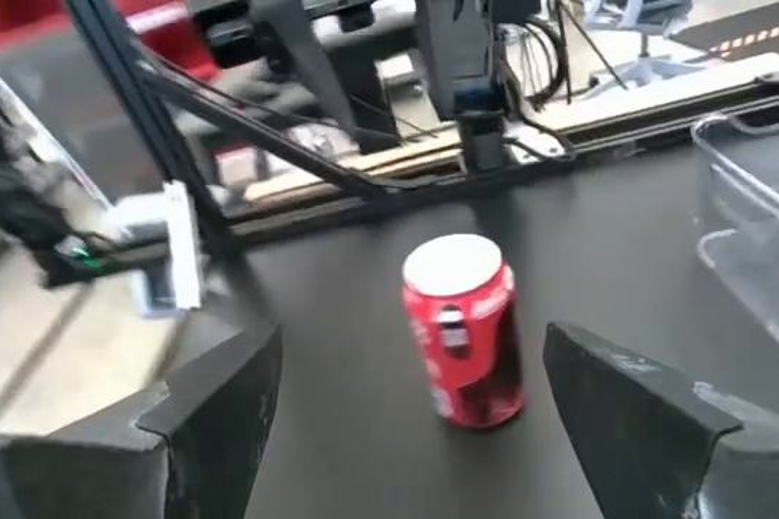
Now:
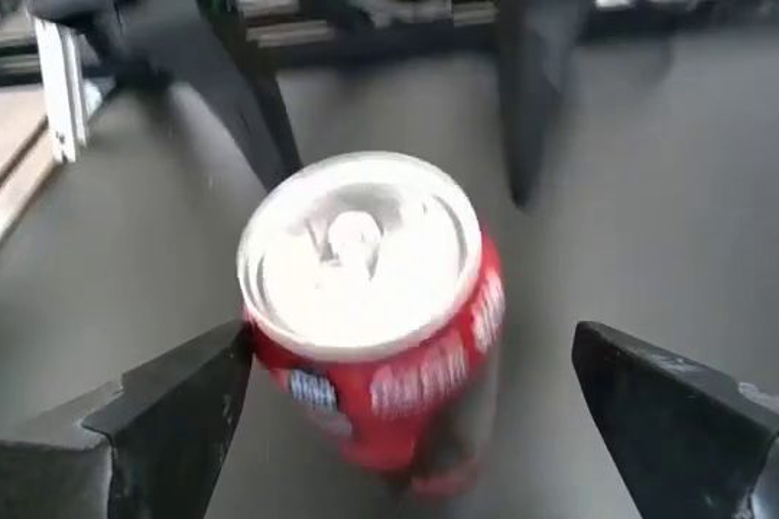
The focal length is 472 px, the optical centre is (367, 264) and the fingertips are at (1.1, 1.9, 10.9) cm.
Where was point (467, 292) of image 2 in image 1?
[496, 271]
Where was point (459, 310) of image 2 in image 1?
[493, 277]
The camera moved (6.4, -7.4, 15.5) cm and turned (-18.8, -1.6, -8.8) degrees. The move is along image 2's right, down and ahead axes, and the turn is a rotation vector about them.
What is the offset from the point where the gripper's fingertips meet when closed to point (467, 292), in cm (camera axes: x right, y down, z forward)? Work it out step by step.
Match in image 1: (496, 271)
Lens distortion: small
Corrected for the turn = (496, 271) rotated by (18.8, 1.6, 8.8) degrees = (526, 134)
Parallax in y = 134 - 292 = -158 px
Pixels from centre = 134 - 264 = -130 px
Depth = (focal length × move down - pixels from centre × move ahead) / parallax = (472 × (-7.4) - (-130) × 15.5) / (-158) = (-3492.8 - (-2015)) / (-158) = -1477.8 / (-158) = 9.4 cm
Right of the camera = (x - centre x) × depth / focal length = (467 - 367) × 9.4 / 472 = 2.0 cm
Down from the camera = (y - centre y) × depth / focal length = (292 - 264) × 9.4 / 472 = 0.6 cm
Offset = (right, down, depth) - fingertips = (2.0, 0.6, 9.4) - (1.1, 1.9, 10.9) = (0.9, -1.3, -1.5) cm
Would closing now pinch that exact spot? maybe
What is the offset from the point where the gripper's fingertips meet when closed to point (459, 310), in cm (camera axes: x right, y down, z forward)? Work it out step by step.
Match in image 1: (493, 277)
Lens distortion: small
Corrected for the turn = (493, 277) rotated by (18.8, 1.6, 8.8) degrees = (521, 140)
Parallax in y = 140 - 310 = -170 px
Pixels from centre = 140 - 264 = -124 px
Depth = (focal length × move down - pixels from centre × move ahead) / parallax = (472 × (-7.4) - (-124) × 15.5) / (-170) = (-3492.8 - (-1922)) / (-170) = -1570.8 / (-170) = 9.2 cm
Right of the camera = (x - centre x) × depth / focal length = (459 - 367) × 9.2 / 472 = 1.8 cm
Down from the camera = (y - centre y) × depth / focal length = (310 - 264) × 9.2 / 472 = 0.9 cm
Offset = (right, down, depth) - fingertips = (1.8, 0.9, 9.2) - (1.1, 1.9, 10.9) = (0.7, -1.0, -1.7) cm
Would closing now pinch that exact spot? maybe
